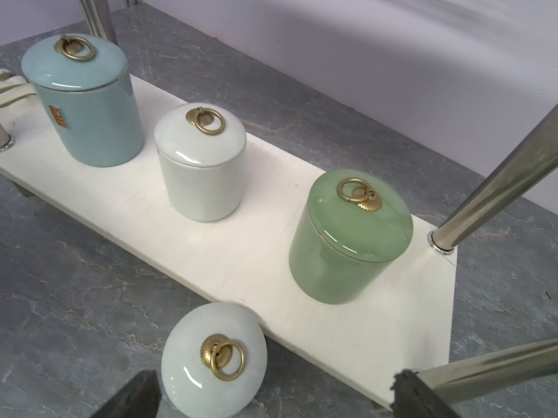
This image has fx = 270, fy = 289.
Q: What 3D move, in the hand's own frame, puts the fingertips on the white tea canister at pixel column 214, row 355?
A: The TCP reaches the white tea canister at pixel column 214, row 355 after a tool-frame translation of 40 mm left, 64 mm down and 68 mm forward.
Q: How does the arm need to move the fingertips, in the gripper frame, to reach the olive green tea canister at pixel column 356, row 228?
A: The hand-frame displacement from the fingertips to the olive green tea canister at pixel column 356, row 228 is 56 mm right, 7 mm up and 106 mm forward.
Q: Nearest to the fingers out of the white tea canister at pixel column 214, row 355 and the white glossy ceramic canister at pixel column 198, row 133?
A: Considering the white tea canister at pixel column 214, row 355 and the white glossy ceramic canister at pixel column 198, row 133, the one nearest the gripper tips turns out to be the white tea canister.
